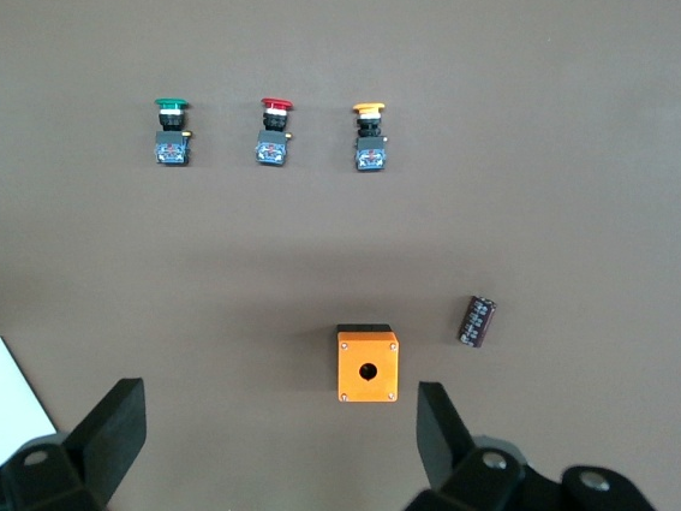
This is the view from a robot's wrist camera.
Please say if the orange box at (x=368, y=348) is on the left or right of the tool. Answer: Easy: right.
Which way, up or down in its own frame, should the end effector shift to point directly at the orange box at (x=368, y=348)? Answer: Go down.
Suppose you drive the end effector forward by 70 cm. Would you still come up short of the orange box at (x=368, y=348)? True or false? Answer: false
